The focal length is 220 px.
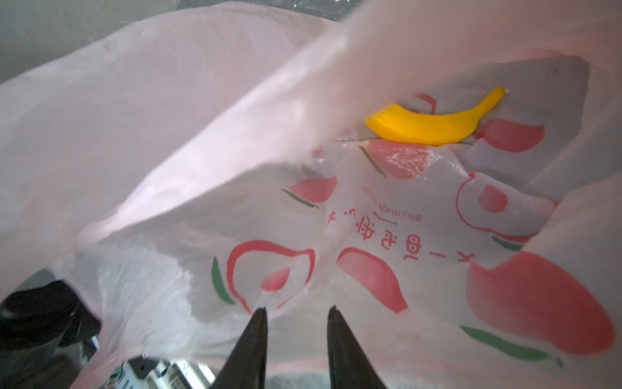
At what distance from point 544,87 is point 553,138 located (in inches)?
1.81

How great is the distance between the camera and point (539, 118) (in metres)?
0.196

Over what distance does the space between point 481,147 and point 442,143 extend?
3.6 cm

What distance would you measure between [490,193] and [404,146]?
0.265 ft

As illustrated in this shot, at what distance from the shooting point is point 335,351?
0.072 m

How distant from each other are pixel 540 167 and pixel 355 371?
245 mm

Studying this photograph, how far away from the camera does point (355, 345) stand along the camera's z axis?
0.231 ft

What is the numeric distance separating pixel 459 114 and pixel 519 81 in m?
0.064

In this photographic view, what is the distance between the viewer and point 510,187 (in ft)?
0.613

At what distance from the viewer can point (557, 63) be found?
0.197 meters

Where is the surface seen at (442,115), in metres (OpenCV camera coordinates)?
(0.136, -0.069, 0.205)

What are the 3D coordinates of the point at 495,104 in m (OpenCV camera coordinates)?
(0.185, -0.079, 0.204)

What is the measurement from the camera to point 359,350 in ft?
0.223

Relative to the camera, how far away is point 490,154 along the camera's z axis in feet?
0.666

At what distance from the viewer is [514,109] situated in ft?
0.665

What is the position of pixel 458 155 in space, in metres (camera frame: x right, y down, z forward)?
(0.154, -0.035, 0.209)

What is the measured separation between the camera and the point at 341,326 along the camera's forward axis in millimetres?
79
